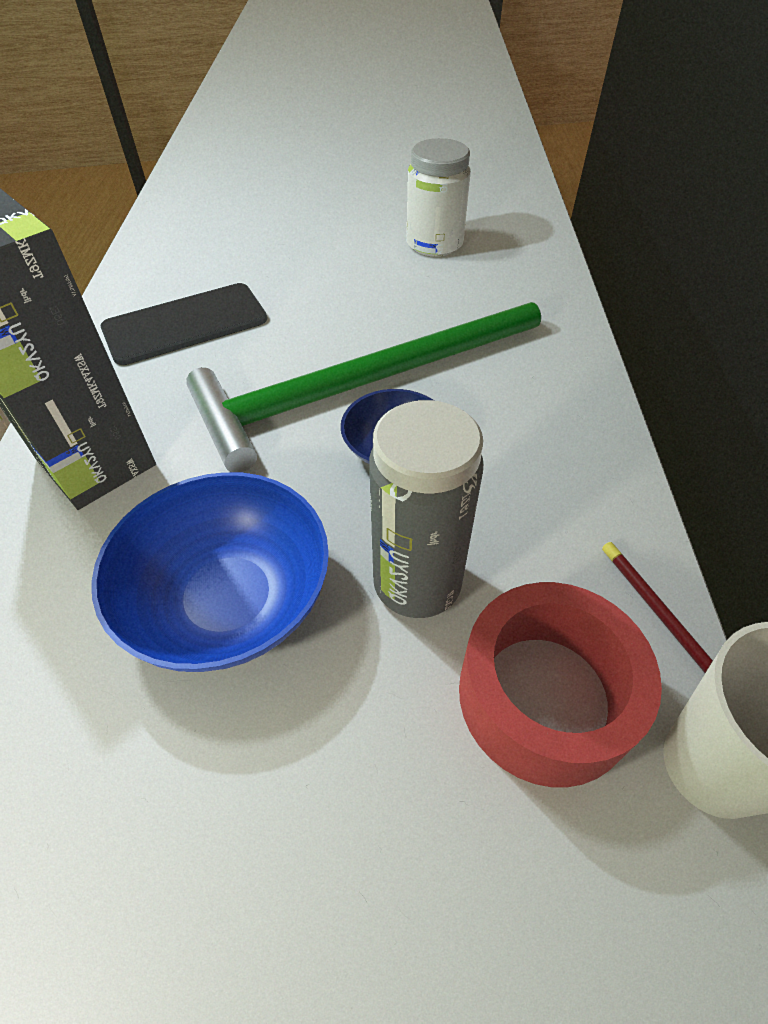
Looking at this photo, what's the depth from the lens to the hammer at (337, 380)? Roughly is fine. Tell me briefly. I'd estimate 53 cm.
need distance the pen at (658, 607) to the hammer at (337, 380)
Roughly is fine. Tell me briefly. roughly 31 cm
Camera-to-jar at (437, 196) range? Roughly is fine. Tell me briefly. I'd estimate 63 cm.
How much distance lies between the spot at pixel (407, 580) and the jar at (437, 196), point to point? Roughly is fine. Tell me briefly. They're about 46 cm apart.
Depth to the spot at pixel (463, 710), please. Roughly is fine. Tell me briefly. Around 36 cm.
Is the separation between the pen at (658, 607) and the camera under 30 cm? No
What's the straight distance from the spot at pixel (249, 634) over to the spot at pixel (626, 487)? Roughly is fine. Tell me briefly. Approximately 31 cm.
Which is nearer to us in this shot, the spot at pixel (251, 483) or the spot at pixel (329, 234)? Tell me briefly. The spot at pixel (251, 483) is closer to the camera.
